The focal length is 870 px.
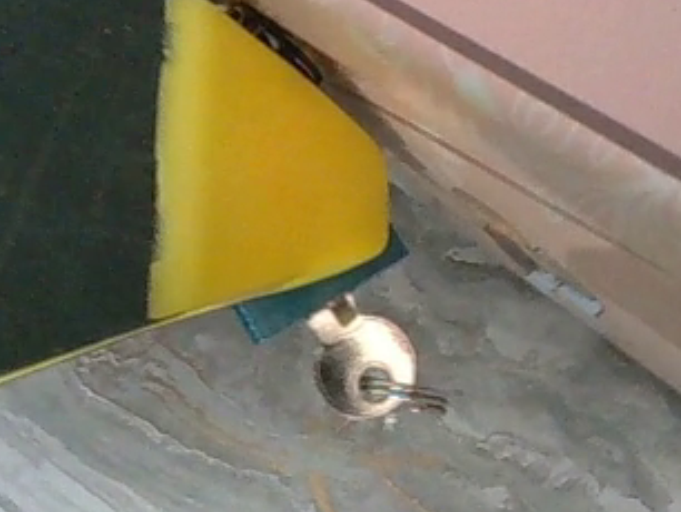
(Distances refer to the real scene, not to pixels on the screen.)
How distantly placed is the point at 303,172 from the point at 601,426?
115mm

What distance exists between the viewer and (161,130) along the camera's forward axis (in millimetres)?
93

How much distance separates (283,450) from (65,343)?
4.93 inches

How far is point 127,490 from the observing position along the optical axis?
0.698ft

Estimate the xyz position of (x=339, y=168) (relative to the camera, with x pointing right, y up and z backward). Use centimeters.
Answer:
(0.0, 1.1, -10.9)

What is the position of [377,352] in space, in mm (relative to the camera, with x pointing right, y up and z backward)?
(9, -23, -204)

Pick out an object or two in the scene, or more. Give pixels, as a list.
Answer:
- padlock (323,303)
- key (357,372)

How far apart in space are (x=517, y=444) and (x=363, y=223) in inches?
3.88

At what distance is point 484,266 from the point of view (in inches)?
7.98

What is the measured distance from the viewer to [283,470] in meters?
0.204

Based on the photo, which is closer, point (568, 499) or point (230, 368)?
point (568, 499)

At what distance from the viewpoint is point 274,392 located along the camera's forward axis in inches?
8.21

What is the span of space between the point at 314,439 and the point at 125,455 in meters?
0.049

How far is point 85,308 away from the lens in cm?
8.8

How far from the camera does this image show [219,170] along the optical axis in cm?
9.5

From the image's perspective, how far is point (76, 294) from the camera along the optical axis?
0.088 metres

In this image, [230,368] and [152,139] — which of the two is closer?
[152,139]
